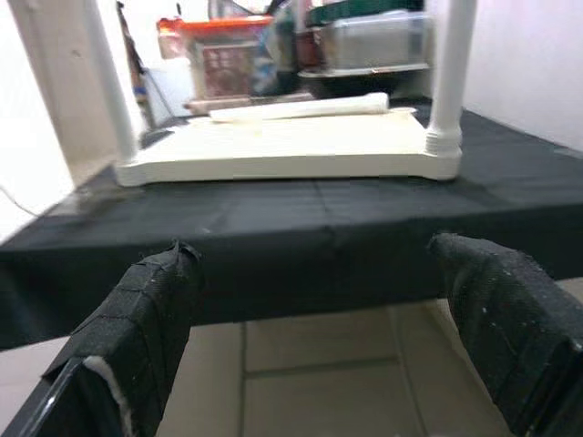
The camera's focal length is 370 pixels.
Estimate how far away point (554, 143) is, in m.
0.622
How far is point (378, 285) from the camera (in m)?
0.411
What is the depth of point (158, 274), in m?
0.080
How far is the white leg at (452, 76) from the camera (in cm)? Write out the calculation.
Actual size ≈ 3.4 cm
Edge pixels: (436, 75), (464, 78)
Size in pixels = √((464 − 436)² + (78 − 75)²) = 28 px
Distance from the camera = focal length × actual size / size in pixels = 370 × 3.4 / 28 = 44.9 cm
